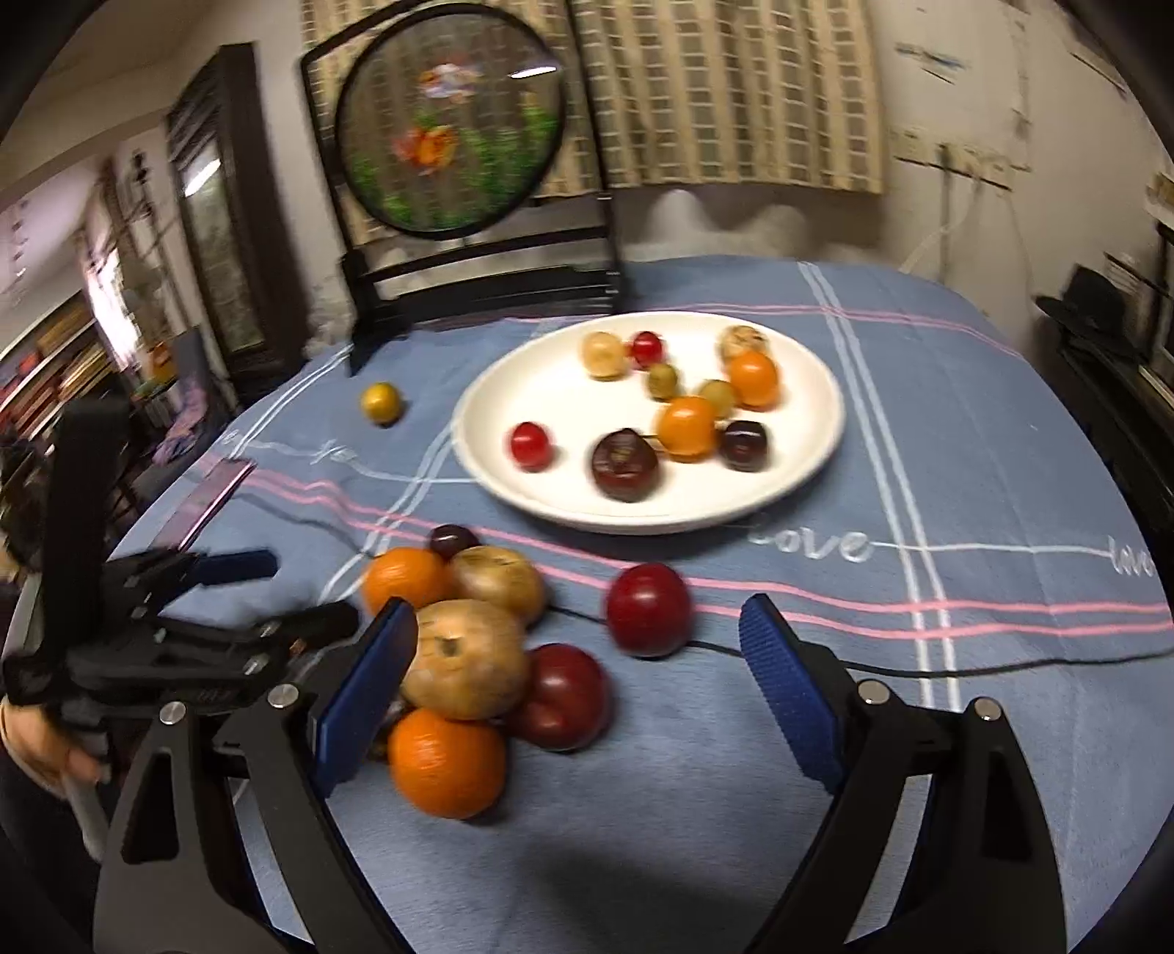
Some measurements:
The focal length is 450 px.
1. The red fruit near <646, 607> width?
approximately 1.4 inches
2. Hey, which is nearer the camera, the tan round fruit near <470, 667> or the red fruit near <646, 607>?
the tan round fruit
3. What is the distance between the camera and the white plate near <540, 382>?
approximately 14.3 inches
